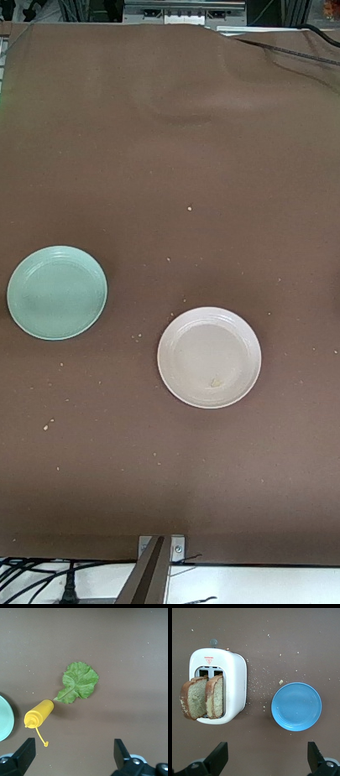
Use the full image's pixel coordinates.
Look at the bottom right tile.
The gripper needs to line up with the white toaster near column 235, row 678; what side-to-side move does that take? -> Left: 11 cm
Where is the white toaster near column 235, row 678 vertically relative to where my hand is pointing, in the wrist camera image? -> Up: 9 cm
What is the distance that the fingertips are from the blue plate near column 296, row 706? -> ~40 cm
